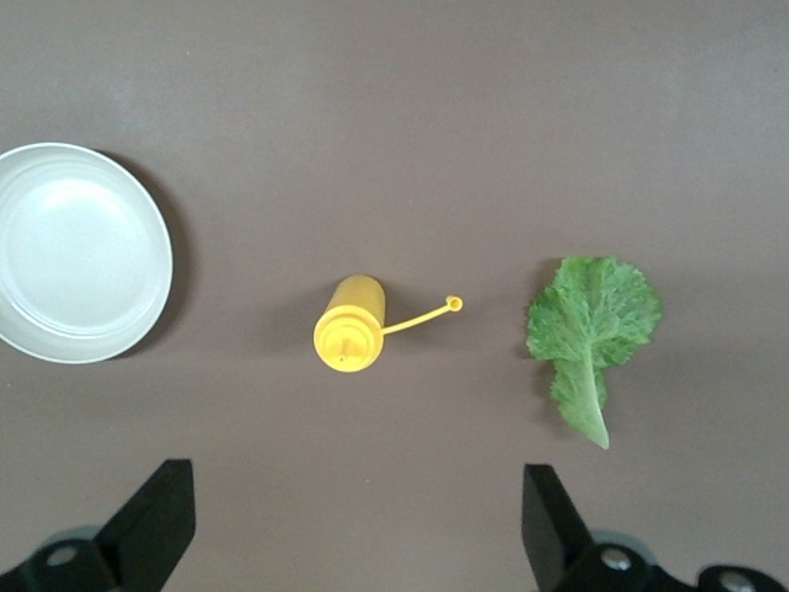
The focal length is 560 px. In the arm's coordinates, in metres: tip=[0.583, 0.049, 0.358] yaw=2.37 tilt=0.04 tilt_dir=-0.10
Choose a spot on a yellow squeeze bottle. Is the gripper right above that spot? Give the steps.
Yellow squeeze bottle: at (349, 330)
Spot straight below the gripper: (395, 282)
Gap right in the picture ≈ -0.028 m
Gap up in the picture ≈ -0.009 m
Picture right, in the arm's axes = (cos(yaw), sin(yaw)) = (cos(2.37), sin(2.37)) = (-0.717, 0.697)
Picture up, in the arm's axes = (-sin(yaw), cos(yaw)) = (-0.697, -0.717)
Move = gap right × picture right + gap up × picture up = -0.028 × (-0.717, 0.697) + (-0.009) × (-0.697, -0.717) = (0.026, -0.013) m
Goal = tip + move = (0.583, 0.049) + (0.026, -0.013) = (0.609, 0.036) m
Distance to move = √(0.026² + (-0.013)²) = 0.029 m
Lined up (within 0.02 m)? 0.029 ≥ 0.02, so no
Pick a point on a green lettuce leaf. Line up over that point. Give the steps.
Green lettuce leaf: at (597, 312)
Spot straight below the gripper: (395, 282)
Gap right in the picture ≈ 0.181 m
Gap up in the picture ≈ -0.025 m
Picture right, in the arm's axes = (cos(yaw), sin(yaw)) = (cos(2.37), sin(2.37)) = (-0.717, 0.697)
Picture up, in the arm's axes = (-sin(yaw), cos(yaw)) = (-0.697, -0.717)
Move = gap right × picture right + gap up × picture up = 0.181 × (-0.717, 0.697) + (-0.025) × (-0.697, -0.717) = (-0.112, 0.144) m
Goal = tip + move = (0.583, 0.049) + (-0.112, 0.144) = (0.471, 0.193) m
Distance to move = √((-0.112)² + 0.144²) = 0.182 m
Already lined up (within 0.02 m)? 0.182 ≥ 0.02, so no
